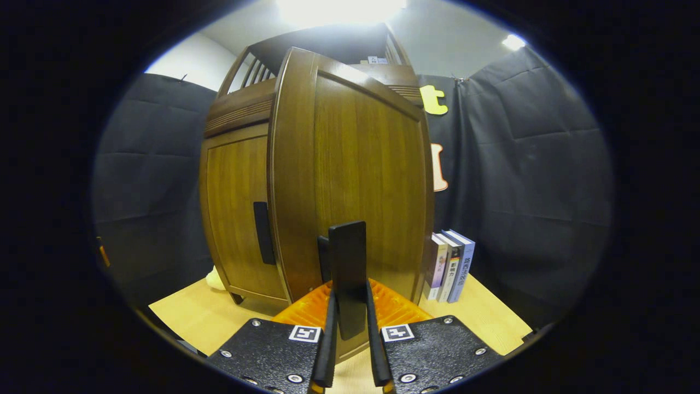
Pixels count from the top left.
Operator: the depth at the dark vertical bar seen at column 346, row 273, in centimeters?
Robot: It's roughly 12.3cm from the lens.
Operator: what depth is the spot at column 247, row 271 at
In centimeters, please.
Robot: Around 35.7cm.
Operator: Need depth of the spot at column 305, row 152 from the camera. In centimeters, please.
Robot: Maybe 15.0cm.
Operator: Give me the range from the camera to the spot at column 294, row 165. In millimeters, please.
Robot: Approximately 145mm.
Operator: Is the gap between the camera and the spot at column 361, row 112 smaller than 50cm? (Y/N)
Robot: Y
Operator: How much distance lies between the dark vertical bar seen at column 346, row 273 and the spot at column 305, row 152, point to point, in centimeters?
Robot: It's about 12.2cm.
